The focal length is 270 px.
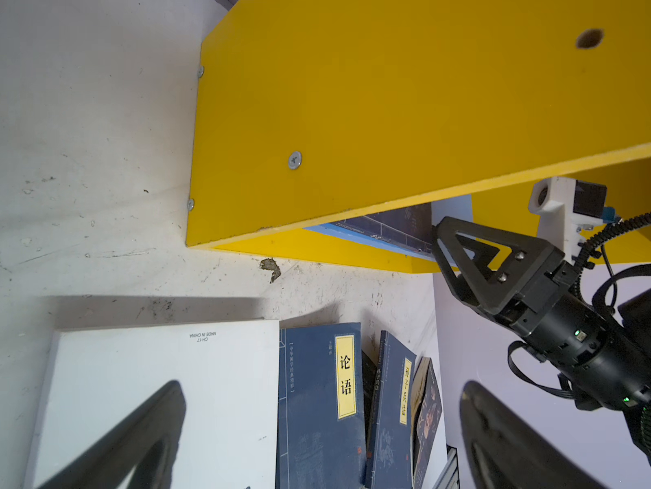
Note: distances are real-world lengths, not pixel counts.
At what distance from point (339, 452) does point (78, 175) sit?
0.370 meters

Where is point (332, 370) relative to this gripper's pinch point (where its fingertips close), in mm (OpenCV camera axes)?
(10, 101, 260)

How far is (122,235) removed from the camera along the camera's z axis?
21.2 cm

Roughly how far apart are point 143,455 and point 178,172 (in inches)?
8.92

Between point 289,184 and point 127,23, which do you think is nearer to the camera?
point 289,184

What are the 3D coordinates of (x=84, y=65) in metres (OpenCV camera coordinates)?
(-0.181, -0.125, 0.203)

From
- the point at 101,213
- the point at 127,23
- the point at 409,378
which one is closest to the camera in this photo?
the point at 101,213

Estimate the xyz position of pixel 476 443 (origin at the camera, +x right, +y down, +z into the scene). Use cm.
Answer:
(4.8, 5.9, 8.8)

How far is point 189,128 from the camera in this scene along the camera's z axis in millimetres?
262

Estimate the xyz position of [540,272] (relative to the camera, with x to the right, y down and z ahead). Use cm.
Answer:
(17.0, 2.1, 21.8)

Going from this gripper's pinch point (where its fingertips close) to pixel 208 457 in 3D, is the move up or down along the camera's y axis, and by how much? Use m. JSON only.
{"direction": "down", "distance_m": 0.110}

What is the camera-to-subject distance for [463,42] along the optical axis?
0.110m

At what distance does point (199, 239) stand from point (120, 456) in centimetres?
18.5

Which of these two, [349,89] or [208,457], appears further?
[208,457]

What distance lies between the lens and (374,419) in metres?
0.377

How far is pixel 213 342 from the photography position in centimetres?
23.4

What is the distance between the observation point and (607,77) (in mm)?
82

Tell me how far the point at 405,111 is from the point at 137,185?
21.5 centimetres

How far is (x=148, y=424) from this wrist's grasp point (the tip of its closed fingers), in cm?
5.1

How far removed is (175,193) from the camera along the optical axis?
0.246 metres

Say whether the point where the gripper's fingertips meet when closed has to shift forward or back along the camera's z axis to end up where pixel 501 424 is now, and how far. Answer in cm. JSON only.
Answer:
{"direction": "back", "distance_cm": 1.9}

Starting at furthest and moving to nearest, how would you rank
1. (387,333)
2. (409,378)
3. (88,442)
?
1. (409,378)
2. (387,333)
3. (88,442)

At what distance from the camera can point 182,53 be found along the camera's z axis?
26.3 cm

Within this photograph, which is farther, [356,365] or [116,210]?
[356,365]

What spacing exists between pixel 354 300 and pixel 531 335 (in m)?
0.250

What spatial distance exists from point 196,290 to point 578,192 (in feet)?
1.166

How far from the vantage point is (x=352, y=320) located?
44.4cm
